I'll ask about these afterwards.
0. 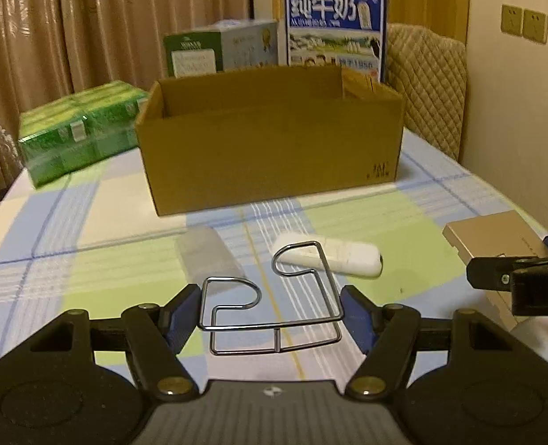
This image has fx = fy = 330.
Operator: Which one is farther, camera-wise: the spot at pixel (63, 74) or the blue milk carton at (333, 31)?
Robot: The spot at pixel (63, 74)
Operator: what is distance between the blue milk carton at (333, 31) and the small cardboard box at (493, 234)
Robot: 23.3 inches
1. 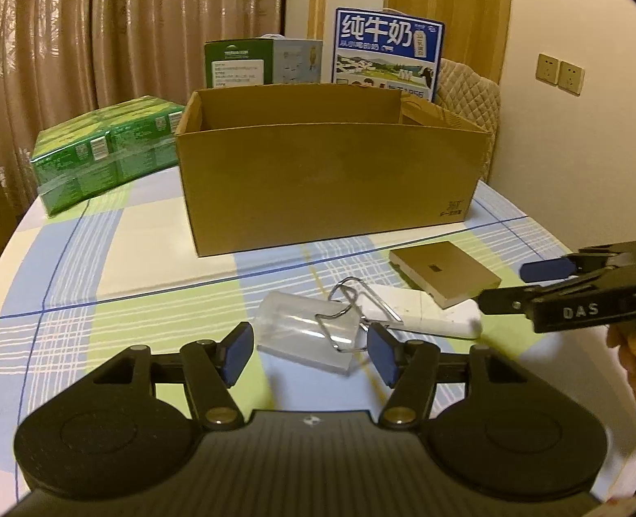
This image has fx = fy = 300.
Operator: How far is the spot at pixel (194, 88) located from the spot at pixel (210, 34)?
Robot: 10.5 inches
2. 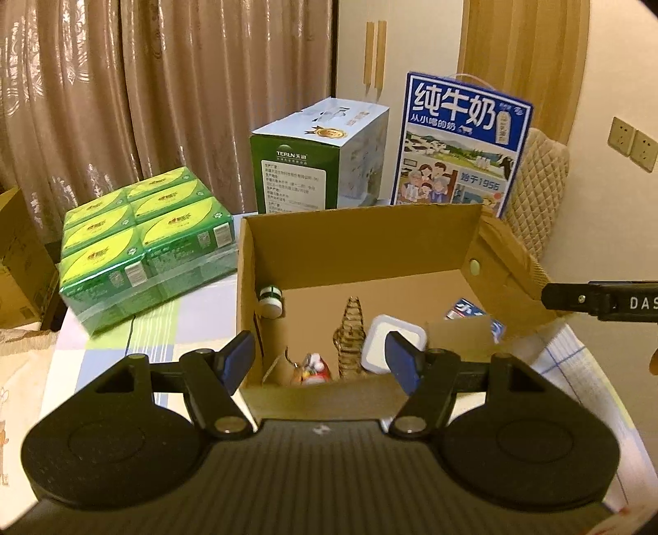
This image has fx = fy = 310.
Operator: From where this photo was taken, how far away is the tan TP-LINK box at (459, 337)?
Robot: 11.6 inches
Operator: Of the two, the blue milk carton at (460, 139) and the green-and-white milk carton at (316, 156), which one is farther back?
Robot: The blue milk carton
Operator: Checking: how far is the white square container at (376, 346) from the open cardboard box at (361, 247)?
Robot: 5.5 inches
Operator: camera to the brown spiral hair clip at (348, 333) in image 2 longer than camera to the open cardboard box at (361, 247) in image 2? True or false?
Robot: False
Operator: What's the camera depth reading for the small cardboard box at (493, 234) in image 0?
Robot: 7.6 inches
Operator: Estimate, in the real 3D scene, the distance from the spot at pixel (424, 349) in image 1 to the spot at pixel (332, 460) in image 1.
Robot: 2.3 inches
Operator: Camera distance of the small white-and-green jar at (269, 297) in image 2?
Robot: 15.1 inches
